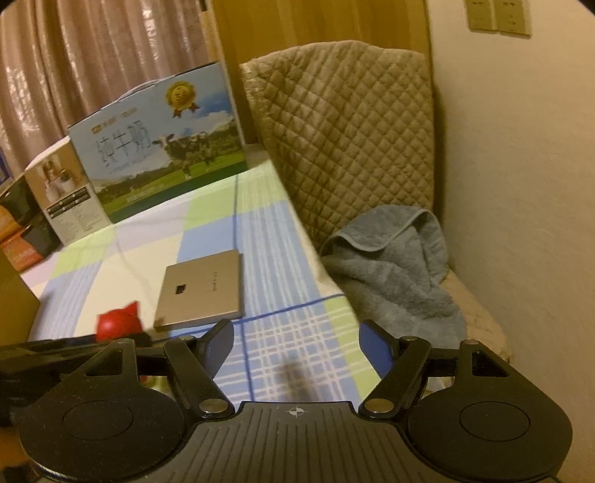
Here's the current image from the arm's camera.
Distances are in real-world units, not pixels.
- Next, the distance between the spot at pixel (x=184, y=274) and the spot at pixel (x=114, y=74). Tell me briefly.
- About 135.7 cm.
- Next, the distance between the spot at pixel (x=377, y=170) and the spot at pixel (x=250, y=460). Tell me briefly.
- About 64.2 cm.
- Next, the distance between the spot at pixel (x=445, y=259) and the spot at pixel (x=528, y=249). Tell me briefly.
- About 21.5 cm.
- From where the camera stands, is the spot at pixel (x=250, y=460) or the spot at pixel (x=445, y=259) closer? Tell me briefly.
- Looks like the spot at pixel (x=250, y=460).
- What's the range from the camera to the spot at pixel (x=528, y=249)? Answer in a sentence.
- I'd say 46.0 cm.
